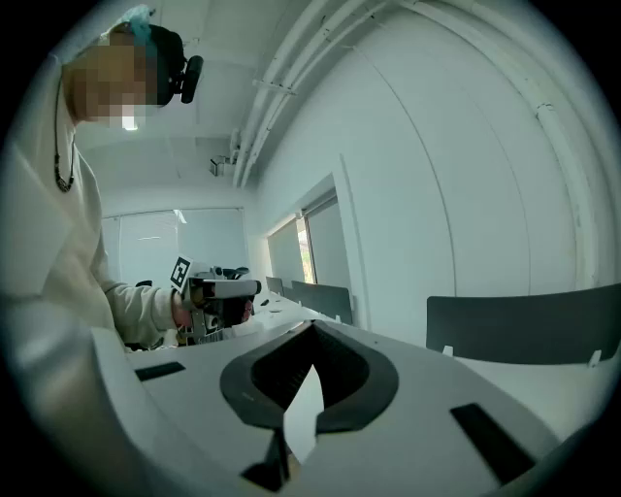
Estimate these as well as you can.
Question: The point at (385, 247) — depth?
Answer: 69.6 cm

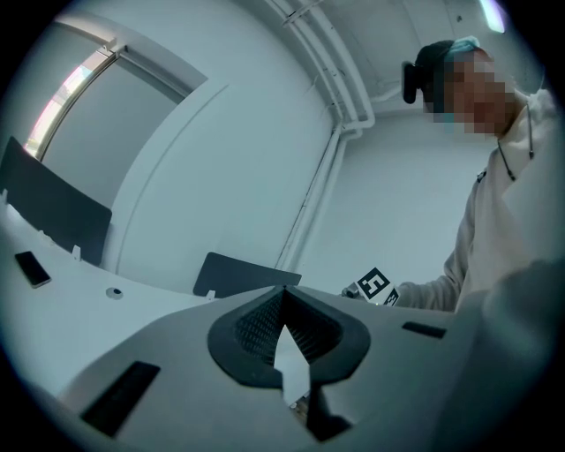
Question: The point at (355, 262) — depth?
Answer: 97.4 cm

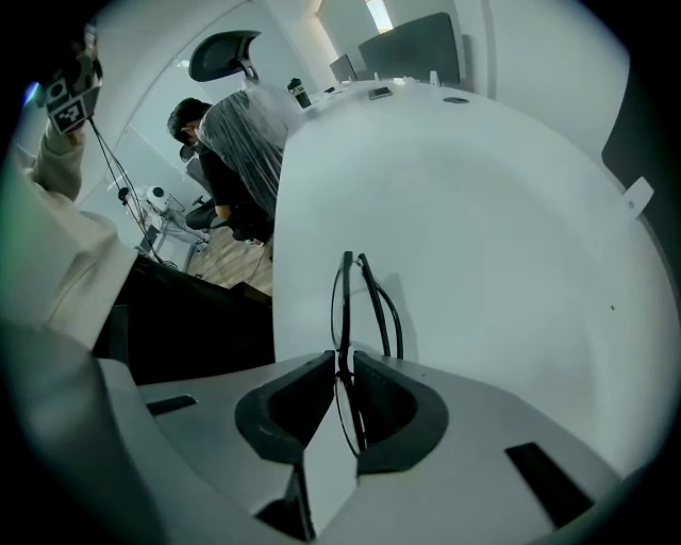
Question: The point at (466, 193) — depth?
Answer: 13.9 cm

